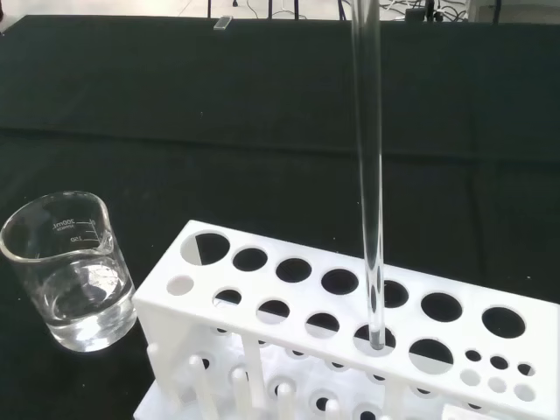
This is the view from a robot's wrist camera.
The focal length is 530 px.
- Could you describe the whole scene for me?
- A white plastic rack with rows of round holes stands on a table covered in black cloth, and a long, clear glass rod or tube is upright with its lower end at one of the holes. To the left is a clear glass beaker holding some colourless liquid. At the far edge, beyond the table, some dark cables and thin legs are visible on a light floor.
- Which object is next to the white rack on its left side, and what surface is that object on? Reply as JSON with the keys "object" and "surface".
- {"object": "glass beaker", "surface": "black tablecloth"}
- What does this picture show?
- It shows a long, clear glass rod or tube upright at a white test tube rack, with a beaker of clear liquid beside the rack on a black-covered table.
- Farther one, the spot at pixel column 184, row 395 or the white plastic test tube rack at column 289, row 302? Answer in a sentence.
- The spot at pixel column 184, row 395 lies farther out.
